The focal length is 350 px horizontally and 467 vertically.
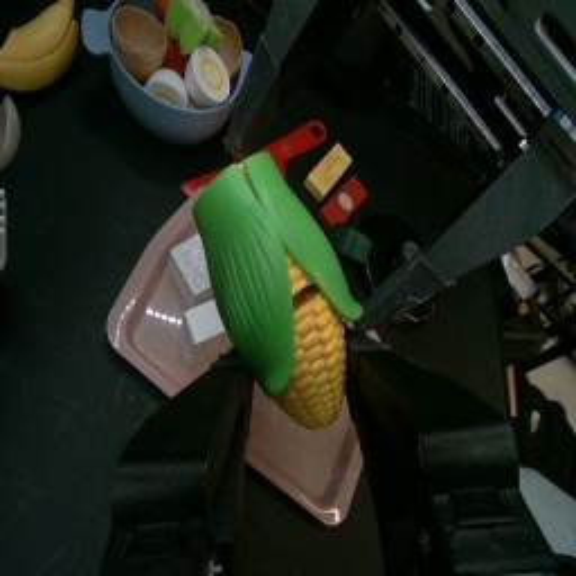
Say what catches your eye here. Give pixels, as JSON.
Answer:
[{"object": "green corn husk", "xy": [259, 271]}]

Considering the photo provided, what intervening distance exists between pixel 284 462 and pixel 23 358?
186 mm

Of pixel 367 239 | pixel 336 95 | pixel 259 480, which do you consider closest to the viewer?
pixel 259 480

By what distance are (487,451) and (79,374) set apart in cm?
24.7

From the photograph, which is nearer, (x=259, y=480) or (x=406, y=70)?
(x=259, y=480)

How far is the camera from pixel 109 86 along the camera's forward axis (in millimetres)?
322

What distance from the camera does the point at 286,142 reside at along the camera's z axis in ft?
1.275

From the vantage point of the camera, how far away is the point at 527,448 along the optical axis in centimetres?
110.3

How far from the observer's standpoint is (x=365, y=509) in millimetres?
286

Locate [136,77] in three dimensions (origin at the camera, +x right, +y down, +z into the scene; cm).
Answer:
(-12.4, -12.9, 28.3)

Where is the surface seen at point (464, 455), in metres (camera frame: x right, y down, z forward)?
(0.036, 0.025, 0.072)

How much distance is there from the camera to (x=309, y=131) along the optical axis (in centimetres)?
40.8

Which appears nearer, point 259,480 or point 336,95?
point 259,480

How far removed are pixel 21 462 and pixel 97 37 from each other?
240 mm

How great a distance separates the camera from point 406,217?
0.431 m

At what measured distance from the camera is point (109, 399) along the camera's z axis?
0.239m

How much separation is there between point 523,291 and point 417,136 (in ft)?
1.430

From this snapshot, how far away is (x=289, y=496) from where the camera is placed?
0.258 m
